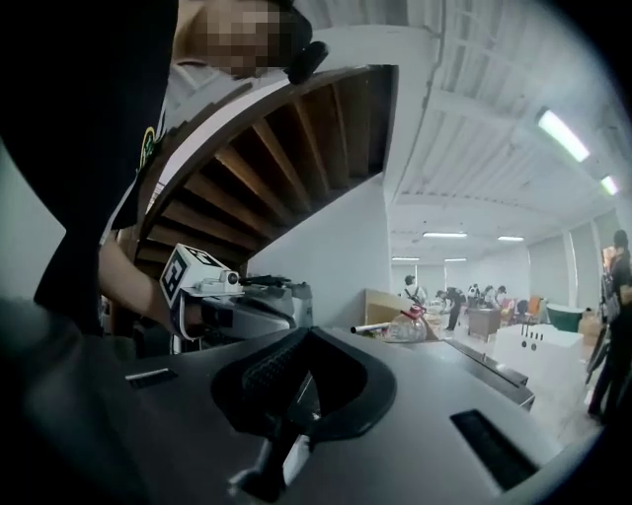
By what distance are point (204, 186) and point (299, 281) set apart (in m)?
1.328

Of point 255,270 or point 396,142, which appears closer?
point 396,142

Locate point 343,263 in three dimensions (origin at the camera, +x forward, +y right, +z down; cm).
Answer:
(166.2, 31.5, 14.4)

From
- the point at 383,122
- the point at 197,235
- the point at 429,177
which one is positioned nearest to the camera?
the point at 383,122

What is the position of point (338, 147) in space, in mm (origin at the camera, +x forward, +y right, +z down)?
(1129, 198, -896)

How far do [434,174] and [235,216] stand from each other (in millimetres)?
2485

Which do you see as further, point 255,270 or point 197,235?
point 255,270

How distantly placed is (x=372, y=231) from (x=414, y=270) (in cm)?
403.4

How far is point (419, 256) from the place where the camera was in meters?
4.085

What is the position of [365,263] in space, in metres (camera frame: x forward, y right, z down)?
(1.619, 0.567, 0.143)

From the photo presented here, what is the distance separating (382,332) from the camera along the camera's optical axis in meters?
0.900

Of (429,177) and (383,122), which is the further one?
(429,177)

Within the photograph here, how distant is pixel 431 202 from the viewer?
2057 mm

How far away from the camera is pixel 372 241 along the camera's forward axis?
64.42 inches

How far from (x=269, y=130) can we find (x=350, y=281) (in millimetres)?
1566

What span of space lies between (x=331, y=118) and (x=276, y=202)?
87.4 centimetres

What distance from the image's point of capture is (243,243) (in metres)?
1.605

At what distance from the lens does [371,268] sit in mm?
1601

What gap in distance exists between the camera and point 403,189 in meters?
2.055

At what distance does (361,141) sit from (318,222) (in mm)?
978

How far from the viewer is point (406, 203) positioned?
2155 millimetres

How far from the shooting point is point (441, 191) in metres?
1.919

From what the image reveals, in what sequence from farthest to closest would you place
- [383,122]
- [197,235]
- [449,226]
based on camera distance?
1. [449,226]
2. [197,235]
3. [383,122]
